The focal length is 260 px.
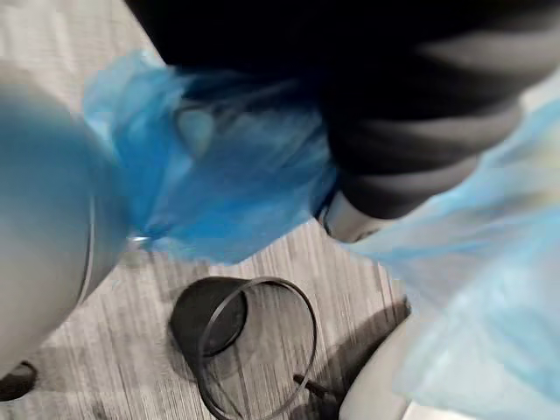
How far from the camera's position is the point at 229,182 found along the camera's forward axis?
0.10 m

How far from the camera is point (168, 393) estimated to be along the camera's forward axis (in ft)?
1.85

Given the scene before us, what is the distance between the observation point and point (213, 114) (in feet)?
0.27

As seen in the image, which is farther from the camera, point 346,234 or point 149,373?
point 149,373

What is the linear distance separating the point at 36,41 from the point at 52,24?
4.7 centimetres

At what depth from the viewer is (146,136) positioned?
99mm

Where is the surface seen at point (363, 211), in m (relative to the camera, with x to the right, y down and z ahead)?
(0.023, -0.002, 0.078)

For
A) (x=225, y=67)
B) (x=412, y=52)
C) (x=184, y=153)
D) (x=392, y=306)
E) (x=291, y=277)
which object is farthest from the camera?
(x=392, y=306)

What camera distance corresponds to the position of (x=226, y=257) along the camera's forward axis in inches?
5.47

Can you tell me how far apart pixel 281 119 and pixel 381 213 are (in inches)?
1.60

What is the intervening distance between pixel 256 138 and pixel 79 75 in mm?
595

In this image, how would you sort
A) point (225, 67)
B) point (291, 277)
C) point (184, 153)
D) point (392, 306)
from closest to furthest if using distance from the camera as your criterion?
point (225, 67), point (184, 153), point (291, 277), point (392, 306)

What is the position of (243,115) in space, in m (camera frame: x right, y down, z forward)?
(-0.013, -0.031, 0.080)

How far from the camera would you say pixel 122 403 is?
0.51m

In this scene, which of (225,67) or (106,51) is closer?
(225,67)

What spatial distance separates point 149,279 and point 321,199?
55.2 cm

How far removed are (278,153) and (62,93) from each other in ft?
1.92

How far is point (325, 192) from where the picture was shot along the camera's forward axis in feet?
0.32

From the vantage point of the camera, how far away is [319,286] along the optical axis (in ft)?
2.72

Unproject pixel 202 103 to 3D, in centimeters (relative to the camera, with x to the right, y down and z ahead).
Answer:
(-2.6, -3.5, 8.1)

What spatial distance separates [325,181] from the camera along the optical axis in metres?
0.09

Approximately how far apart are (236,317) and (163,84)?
24.48 inches

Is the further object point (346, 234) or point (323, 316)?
point (323, 316)
